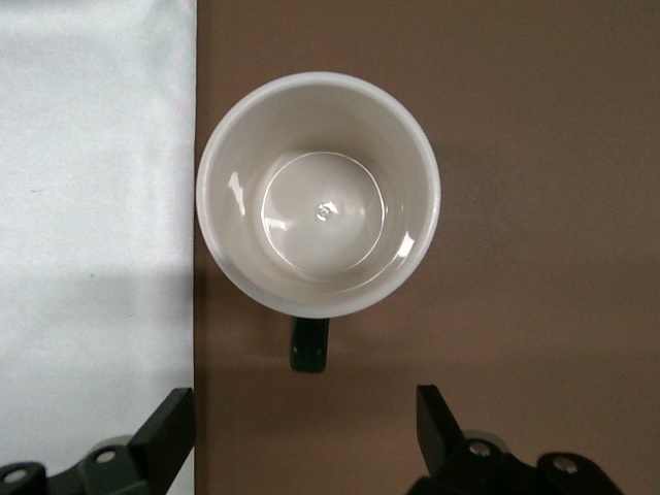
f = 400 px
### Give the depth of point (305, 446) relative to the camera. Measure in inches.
Around 9.5 in.

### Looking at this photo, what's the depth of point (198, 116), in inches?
Around 9.5 in.

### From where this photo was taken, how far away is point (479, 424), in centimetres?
24.0 cm from the camera.

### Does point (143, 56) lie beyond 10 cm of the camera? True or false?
True

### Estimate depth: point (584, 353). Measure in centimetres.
Around 23.9 cm.

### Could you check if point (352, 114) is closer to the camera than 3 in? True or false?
False

